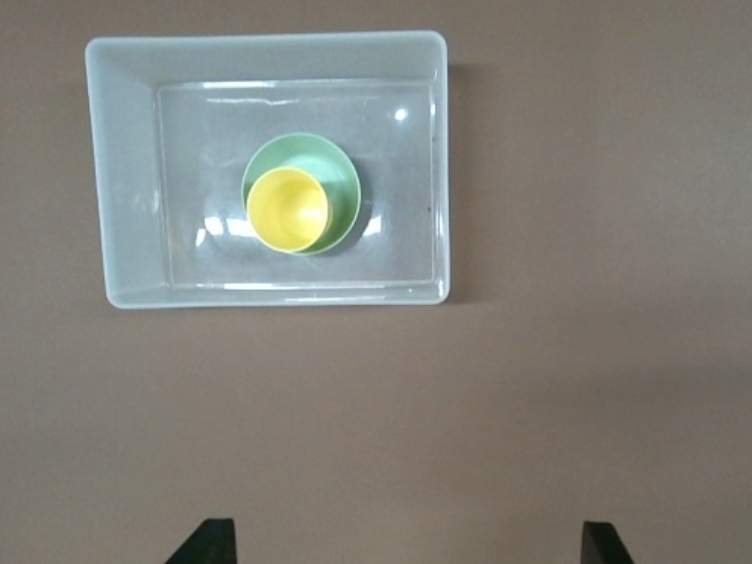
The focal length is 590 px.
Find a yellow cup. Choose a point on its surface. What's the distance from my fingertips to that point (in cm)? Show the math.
Where the fingertips would meet: pixel (409, 557), depth ≈ 16.4 cm
Yellow cup: pixel (287, 206), depth ≈ 57.6 cm
Forward = object depth - fingertip depth = 57.6 - 16.4 = 41.2 cm
Right of the fingertips ≈ -14.5 cm
Down from the fingertips ≈ -18.8 cm
Distance = sqrt(forward^2 + right^2 + down^2) = sqrt(41.2^2 + (-14.5)^2 + (-18.8)^2) = 47.6 cm
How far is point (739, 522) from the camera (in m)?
0.675
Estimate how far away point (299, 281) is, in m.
0.641
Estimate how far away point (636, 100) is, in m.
0.612
